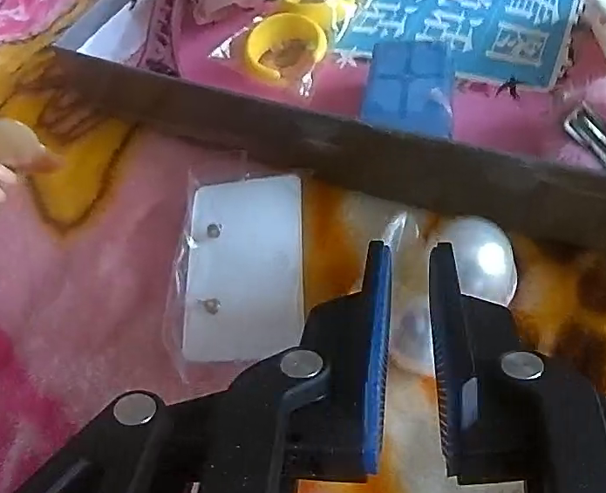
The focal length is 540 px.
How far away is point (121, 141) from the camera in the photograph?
238 millimetres

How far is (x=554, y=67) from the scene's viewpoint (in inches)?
7.56

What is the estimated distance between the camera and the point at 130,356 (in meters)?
0.183

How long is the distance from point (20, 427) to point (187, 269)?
0.326 ft

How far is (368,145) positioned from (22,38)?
33.1cm

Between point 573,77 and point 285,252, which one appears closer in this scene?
point 285,252

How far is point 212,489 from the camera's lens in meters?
0.065

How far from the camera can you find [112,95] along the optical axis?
229 mm

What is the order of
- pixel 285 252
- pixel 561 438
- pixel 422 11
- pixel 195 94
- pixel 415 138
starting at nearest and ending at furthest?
pixel 561 438
pixel 415 138
pixel 285 252
pixel 195 94
pixel 422 11

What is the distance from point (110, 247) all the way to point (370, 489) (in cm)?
13.6

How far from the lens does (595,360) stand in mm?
136

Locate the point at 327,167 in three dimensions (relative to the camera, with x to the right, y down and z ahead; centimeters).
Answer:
(0.8, -2.7, 18.1)

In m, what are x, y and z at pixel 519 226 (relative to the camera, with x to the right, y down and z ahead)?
(0.067, -0.005, 0.157)

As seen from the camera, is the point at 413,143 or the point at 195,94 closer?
the point at 413,143

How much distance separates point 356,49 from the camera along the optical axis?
0.226 meters

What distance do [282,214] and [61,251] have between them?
110 mm

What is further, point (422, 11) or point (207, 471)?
point (422, 11)

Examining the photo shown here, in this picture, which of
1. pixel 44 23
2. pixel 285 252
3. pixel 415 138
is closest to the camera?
pixel 415 138

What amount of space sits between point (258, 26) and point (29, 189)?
5.44 inches

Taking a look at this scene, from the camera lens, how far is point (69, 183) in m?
0.235

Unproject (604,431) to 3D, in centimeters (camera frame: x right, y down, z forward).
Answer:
(4.0, 2.9, 6.4)

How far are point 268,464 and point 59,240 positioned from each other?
0.609 ft

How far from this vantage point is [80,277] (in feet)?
0.682
